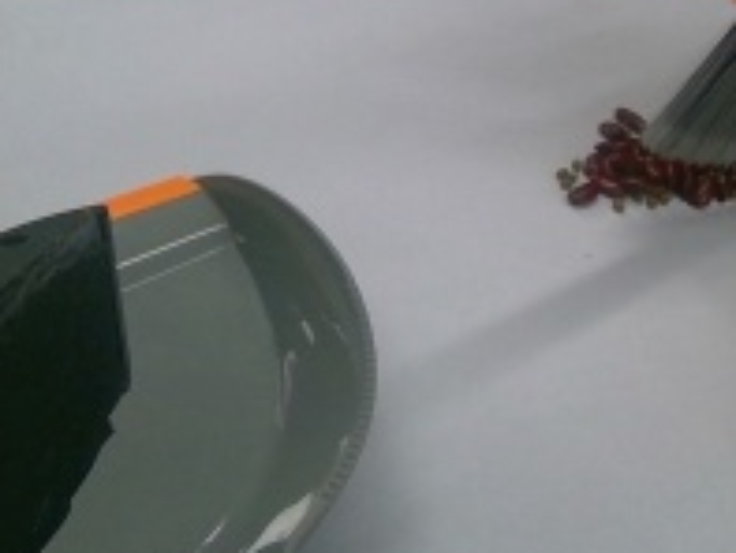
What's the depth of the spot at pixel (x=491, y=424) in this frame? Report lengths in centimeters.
The camera sees the spot at pixel (x=491, y=424) at a depth of 23.0 centimeters.
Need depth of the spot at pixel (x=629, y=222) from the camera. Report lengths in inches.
From where the picture was taken, the spot at pixel (x=629, y=222) is about 12.1 inches away.
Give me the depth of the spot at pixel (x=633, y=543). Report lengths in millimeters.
Seen from the camera, the spot at pixel (x=633, y=543) lies at a depth of 208 millimeters.
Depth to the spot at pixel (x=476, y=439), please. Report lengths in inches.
The spot at pixel (x=476, y=439) lies at roughly 8.9 inches from the camera.
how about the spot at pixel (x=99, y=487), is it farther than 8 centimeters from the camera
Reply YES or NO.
YES
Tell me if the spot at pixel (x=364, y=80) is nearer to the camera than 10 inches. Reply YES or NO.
NO
